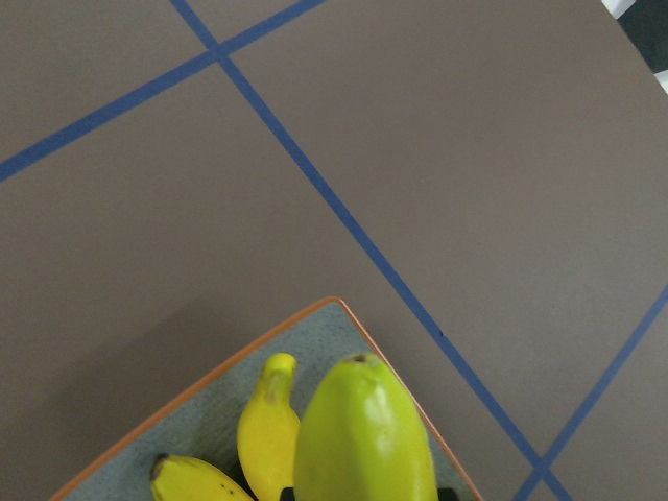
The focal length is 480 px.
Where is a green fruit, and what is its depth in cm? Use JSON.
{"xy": [362, 440], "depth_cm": 12.5}
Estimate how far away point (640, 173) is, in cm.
48.7
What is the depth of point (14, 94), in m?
0.309
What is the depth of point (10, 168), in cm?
30.1
